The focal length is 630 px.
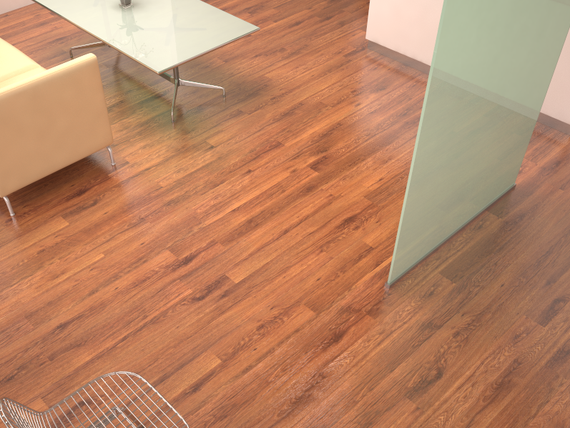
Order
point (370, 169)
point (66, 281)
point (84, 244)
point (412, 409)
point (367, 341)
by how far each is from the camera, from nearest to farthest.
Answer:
point (412, 409) < point (367, 341) < point (66, 281) < point (84, 244) < point (370, 169)

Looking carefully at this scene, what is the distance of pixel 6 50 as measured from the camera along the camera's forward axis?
15.7 feet

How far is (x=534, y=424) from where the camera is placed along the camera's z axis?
9.66 feet

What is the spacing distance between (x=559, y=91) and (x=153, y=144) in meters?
2.91

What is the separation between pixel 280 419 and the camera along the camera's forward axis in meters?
2.92

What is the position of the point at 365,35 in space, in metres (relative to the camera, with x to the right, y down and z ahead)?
(0.73, -1.61, 5.97)

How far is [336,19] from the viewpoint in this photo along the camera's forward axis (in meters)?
6.21

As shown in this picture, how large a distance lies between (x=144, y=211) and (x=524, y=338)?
2.38m

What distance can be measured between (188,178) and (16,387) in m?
1.84

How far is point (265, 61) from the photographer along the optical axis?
5.58 metres

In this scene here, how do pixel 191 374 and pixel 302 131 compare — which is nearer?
pixel 191 374

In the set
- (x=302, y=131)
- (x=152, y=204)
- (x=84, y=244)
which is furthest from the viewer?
(x=302, y=131)

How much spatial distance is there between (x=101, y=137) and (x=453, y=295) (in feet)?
8.10

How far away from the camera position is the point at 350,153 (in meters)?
4.57

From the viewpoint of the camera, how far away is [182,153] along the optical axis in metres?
4.54

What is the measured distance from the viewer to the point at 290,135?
473 cm

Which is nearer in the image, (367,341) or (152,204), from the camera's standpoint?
(367,341)

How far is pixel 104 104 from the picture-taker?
4134mm

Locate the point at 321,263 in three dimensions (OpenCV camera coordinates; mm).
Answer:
(214, 294, 3724)

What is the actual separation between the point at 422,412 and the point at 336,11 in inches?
175

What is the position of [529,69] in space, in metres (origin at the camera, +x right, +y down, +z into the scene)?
(1.28, -0.75, 3.48)

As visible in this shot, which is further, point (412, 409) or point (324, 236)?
point (324, 236)

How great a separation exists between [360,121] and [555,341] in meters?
2.23
